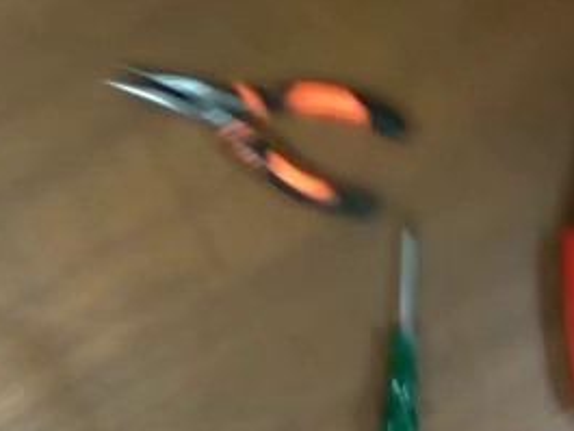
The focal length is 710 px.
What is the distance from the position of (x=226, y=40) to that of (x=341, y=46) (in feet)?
0.214

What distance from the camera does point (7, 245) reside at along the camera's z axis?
38.8cm

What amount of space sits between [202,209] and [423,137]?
128mm

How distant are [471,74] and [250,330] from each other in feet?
0.613

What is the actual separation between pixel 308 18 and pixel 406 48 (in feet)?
0.187

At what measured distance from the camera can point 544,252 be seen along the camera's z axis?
403 millimetres

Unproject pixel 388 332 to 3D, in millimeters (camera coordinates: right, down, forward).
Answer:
(52, 63, 394)

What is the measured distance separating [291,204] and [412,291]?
0.080 m

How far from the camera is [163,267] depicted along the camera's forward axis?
1.284 ft

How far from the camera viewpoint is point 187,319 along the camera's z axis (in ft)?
1.275

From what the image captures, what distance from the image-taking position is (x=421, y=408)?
39.0 centimetres

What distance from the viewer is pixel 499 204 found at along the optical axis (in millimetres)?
405

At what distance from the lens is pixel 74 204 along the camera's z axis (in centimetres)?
39.3

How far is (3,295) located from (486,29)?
31.2 cm

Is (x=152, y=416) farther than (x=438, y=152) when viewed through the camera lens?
No

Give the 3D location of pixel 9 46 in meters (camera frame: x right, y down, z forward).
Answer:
(-0.167, -0.102, 0.402)

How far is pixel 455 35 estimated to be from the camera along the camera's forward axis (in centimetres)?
41.5

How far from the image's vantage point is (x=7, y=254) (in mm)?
387

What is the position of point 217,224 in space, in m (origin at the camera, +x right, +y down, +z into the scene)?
(-0.040, 0.005, 0.396)
